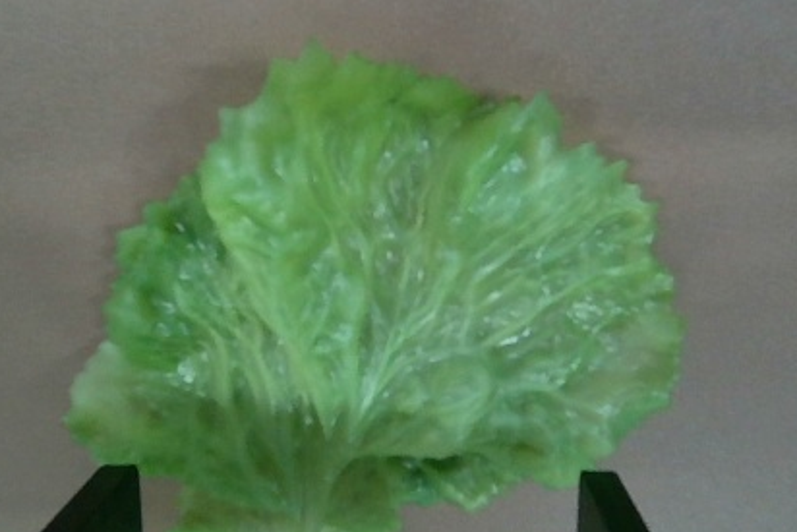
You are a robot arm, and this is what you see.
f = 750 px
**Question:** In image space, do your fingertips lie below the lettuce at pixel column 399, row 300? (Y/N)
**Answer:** Y

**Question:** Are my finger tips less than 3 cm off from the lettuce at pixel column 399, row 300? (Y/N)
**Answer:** N

